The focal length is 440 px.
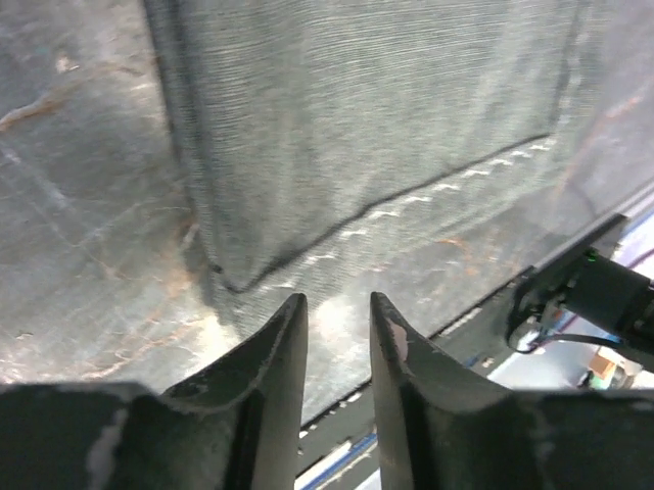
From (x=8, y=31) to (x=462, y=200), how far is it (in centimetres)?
20.3

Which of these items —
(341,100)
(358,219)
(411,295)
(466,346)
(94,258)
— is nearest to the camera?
(94,258)

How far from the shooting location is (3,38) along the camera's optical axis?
4.01 inches

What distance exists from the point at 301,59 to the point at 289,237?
2.74 inches

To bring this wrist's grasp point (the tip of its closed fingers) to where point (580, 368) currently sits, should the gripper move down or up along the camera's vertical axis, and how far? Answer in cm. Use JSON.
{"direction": "down", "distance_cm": 19.0}

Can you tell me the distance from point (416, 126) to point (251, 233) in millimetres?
86

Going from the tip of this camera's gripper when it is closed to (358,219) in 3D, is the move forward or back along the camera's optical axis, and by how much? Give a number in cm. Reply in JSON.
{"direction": "forward", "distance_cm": 5.1}

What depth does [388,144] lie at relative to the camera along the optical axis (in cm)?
18.8

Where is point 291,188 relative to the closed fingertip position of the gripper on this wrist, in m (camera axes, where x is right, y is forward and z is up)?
(-0.017, 0.021, 0.041)

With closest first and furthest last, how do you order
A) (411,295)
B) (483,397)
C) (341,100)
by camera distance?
(483,397), (341,100), (411,295)

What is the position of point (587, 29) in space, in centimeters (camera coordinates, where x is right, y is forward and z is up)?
(15.2, 25.1, 12.6)

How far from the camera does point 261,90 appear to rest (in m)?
0.144

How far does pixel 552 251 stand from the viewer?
0.391m

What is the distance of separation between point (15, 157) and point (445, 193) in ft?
0.586

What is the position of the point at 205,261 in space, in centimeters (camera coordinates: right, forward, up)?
(-4.4, 16.4, -0.6)

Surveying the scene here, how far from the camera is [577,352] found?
65.6cm

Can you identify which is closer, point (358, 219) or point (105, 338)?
point (105, 338)

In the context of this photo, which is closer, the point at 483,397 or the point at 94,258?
the point at 483,397

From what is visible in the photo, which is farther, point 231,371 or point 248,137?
point 248,137

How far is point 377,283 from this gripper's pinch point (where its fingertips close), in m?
0.094

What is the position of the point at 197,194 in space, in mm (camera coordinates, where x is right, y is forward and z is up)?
(-43, 149, 17)

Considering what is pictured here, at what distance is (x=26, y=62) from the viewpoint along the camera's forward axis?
0.106 meters

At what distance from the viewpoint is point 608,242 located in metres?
0.457

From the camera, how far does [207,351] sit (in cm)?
18.6

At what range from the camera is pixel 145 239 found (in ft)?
0.477

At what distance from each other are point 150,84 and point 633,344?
1.350 feet
